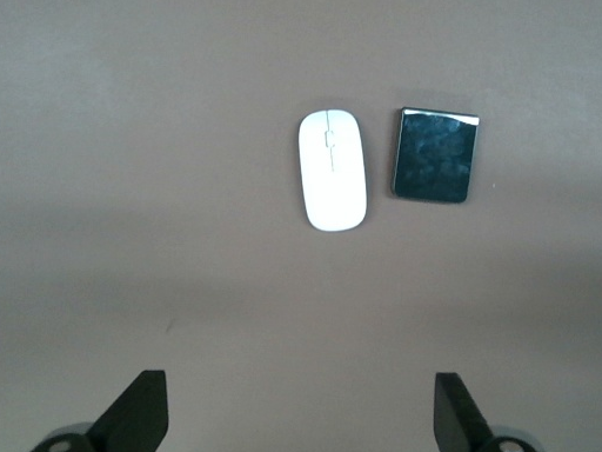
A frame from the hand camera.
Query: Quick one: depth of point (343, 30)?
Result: 41.8 cm
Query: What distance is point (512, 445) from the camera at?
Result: 10.4 cm
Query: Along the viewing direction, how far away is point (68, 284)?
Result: 46.9 cm
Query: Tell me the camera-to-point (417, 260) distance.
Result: 44.7 cm
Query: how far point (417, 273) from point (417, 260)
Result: 1.3 cm
